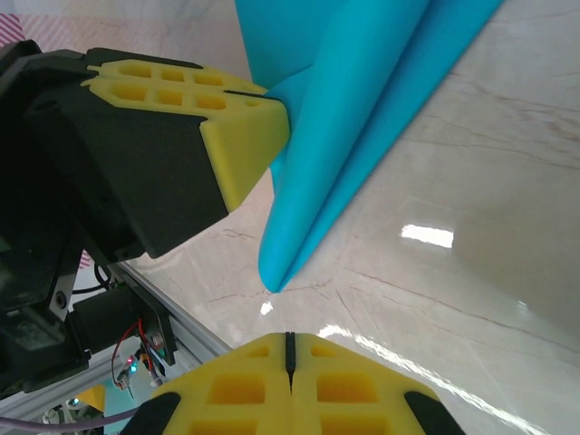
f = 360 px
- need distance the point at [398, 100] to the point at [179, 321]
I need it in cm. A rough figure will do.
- About 30 centimetres
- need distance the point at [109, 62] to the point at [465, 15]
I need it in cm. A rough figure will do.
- About 11 centimetres
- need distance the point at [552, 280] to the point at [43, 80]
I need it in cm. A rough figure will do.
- About 15 centimetres
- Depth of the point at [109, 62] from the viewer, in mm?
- About 121 millimetres
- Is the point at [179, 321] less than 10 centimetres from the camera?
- No
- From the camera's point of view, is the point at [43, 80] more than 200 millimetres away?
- No
